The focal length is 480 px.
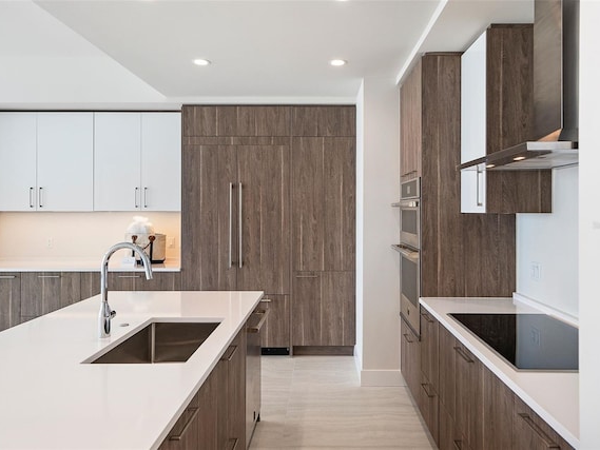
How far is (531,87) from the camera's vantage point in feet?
8.92

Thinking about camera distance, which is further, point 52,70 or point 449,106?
point 52,70

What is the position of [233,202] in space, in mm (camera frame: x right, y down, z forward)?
(-645, -215, 4694)

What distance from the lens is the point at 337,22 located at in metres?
2.81

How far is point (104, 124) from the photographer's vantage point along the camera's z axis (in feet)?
15.8

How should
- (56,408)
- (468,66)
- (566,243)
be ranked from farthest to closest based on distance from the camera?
(468,66) > (566,243) > (56,408)

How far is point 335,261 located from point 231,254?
101 centimetres

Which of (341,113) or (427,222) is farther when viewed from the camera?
(341,113)

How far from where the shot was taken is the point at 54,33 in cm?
377

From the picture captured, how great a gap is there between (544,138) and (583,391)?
1390 mm

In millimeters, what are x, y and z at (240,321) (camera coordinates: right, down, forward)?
(-289, 475, 2369)

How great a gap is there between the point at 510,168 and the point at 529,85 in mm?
565

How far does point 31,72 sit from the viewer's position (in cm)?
456

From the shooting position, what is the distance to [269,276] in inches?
185

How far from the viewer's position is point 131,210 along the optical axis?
190 inches

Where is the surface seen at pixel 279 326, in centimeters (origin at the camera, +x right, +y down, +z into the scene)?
(-20, 99, 472)

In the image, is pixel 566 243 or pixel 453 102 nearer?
pixel 566 243

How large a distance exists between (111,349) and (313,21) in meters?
2.06

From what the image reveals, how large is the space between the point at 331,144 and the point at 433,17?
6.81 ft

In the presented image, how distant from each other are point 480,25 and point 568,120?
3.42 ft

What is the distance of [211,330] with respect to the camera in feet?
8.00

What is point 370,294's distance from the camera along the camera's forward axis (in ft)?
13.0

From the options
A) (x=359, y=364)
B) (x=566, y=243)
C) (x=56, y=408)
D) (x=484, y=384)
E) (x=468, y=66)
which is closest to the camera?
(x=56, y=408)
